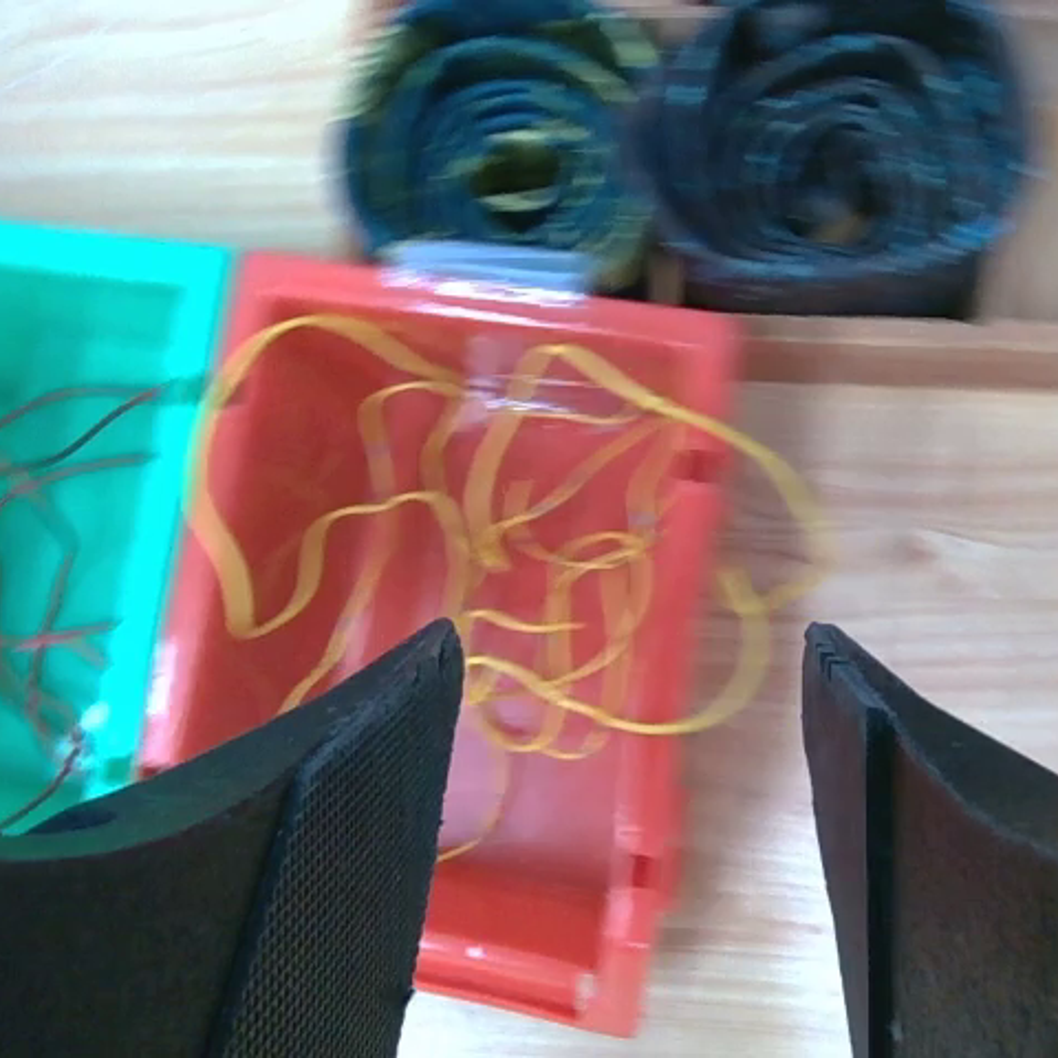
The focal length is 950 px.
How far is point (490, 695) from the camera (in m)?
0.28
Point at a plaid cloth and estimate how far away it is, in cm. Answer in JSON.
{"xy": [827, 133], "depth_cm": 25.6}
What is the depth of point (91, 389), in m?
0.30
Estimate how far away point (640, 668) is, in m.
0.21
